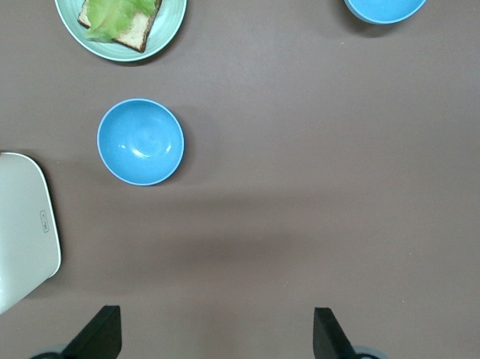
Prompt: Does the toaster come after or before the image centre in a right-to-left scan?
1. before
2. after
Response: 2

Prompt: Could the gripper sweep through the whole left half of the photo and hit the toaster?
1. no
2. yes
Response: 2

